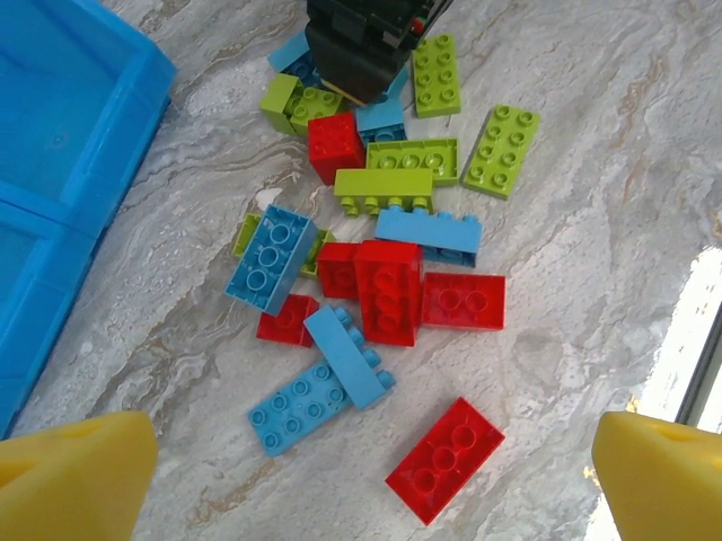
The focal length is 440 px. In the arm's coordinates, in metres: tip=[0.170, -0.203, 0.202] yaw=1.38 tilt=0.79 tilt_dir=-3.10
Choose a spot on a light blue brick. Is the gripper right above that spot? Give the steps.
Light blue brick: pixel (314, 397)
Spot straight below the gripper: (440, 423)
Error right in the picture ≈ -0.075 m
Error up in the picture ≈ 0.015 m
Picture right, in the arm's axes = (cos(yaw), sin(yaw)) = (cos(1.38), sin(1.38)) = (0.190, 0.982)
Picture up, in the arm's axes = (-sin(yaw), cos(yaw)) = (-0.982, 0.190)
Move = error right * picture right + error up * picture up = -0.075 * (0.190, 0.982) + 0.015 * (-0.982, 0.190) = (-0.029, -0.071) m
Target = tip + move = (0.170, -0.203) + (-0.029, -0.071) = (0.141, -0.274) m
Length of the move = sqrt((-0.029)^2 + (-0.071)^2) = 0.077 m
Lined up (within 0.02 m)? 0.077 >= 0.02, so no
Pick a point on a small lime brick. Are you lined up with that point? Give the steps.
Small lime brick: pixel (498, 158)
Spot straight below the gripper: (440, 423)
Error right in the picture ≈ 0.046 m
Error up in the picture ≈ 0.168 m
Picture right, in the arm's axes = (cos(yaw), sin(yaw)) = (cos(1.38), sin(1.38)) = (0.190, 0.982)
Picture up, in the arm's axes = (-sin(yaw), cos(yaw)) = (-0.982, 0.190)
Move = error right * picture right + error up * picture up = 0.046 * (0.190, 0.982) + 0.168 * (-0.982, 0.190) = (-0.156, 0.077) m
Target = tip + move = (0.170, -0.203) + (-0.156, 0.077) = (0.014, -0.126) m
Length of the move = sqrt((-0.156)^2 + 0.077^2) = 0.174 m
Lined up (within 0.02 m)? 0.174 >= 0.02, so no
